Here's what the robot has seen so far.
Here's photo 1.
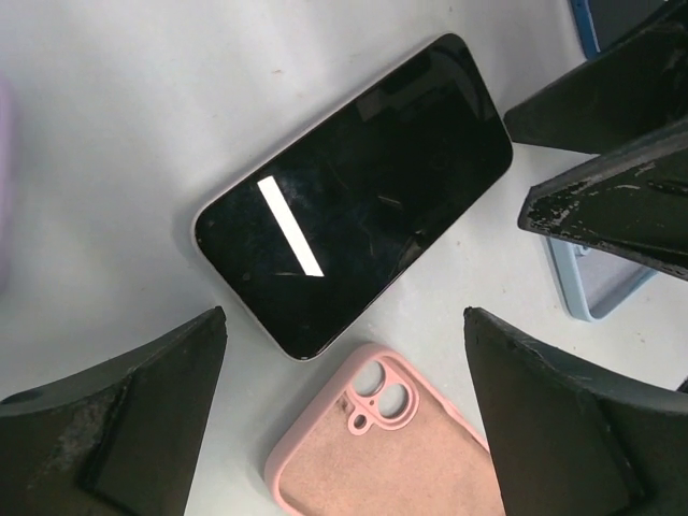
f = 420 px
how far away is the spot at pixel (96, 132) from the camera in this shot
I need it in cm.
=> The depth is 13.0 centimetres.
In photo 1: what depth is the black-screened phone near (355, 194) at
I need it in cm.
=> It's 16.5 centimetres away.
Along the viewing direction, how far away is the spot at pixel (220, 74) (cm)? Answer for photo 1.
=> That's 14.5 centimetres.
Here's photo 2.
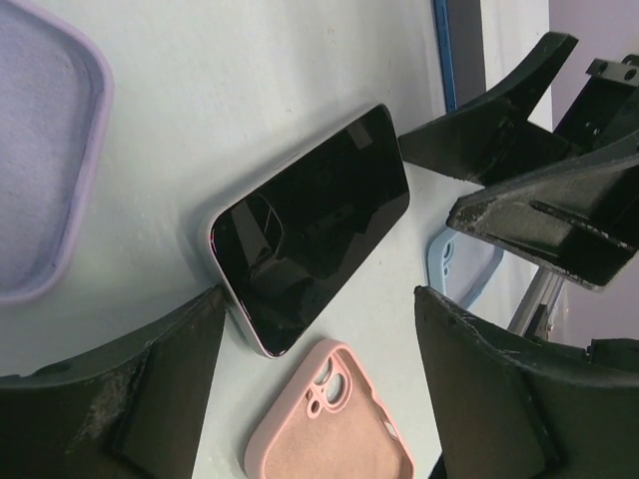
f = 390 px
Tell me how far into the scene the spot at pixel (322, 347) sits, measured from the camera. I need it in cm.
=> Maybe 19.5 centimetres.
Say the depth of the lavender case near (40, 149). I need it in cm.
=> Around 10.4 centimetres.
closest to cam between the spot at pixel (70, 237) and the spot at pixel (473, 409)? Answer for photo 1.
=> I'd say the spot at pixel (70, 237).
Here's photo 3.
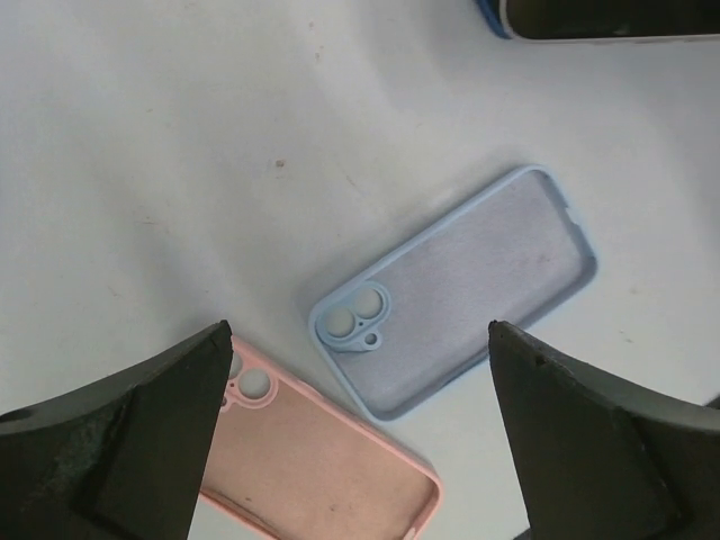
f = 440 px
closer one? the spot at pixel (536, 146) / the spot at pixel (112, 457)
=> The nearer one is the spot at pixel (112, 457).
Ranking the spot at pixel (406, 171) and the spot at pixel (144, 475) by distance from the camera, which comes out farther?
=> The spot at pixel (406, 171) is deeper.
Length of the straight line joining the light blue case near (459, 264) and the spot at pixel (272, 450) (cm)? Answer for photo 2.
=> Just about 23.0 centimetres.
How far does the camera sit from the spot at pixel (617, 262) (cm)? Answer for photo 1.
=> Somewhere near 25.7 centimetres.
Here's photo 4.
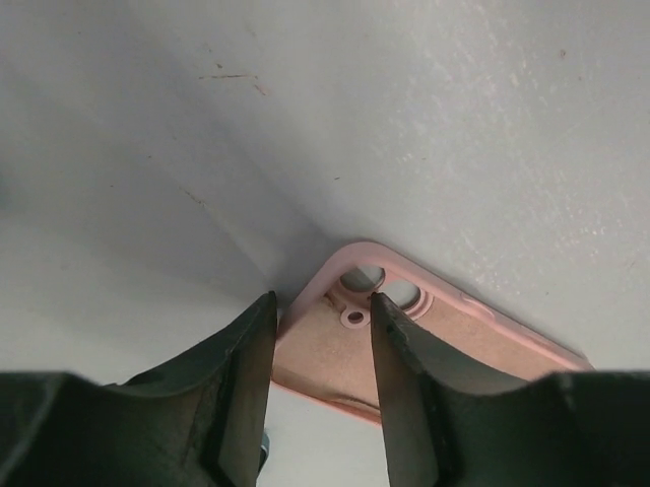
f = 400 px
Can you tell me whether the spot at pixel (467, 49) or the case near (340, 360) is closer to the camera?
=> The spot at pixel (467, 49), it seems.
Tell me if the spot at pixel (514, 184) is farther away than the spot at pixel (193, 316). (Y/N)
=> N.
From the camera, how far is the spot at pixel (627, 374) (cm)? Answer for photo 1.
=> The spot at pixel (627, 374) sits about 27.7 centimetres away.
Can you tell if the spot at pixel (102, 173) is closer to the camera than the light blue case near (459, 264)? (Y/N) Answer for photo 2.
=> Y.
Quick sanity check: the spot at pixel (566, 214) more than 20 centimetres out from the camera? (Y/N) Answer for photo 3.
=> Y.
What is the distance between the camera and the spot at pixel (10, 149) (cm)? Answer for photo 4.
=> It's about 11.3 centimetres away.
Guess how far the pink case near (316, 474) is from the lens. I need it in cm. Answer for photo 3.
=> Somewhere near 23.2 centimetres.
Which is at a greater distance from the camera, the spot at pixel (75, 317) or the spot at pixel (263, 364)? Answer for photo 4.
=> The spot at pixel (75, 317) is the farther one.
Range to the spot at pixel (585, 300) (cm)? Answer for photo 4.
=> That's 16.5 centimetres.
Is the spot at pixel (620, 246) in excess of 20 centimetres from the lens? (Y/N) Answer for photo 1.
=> N.
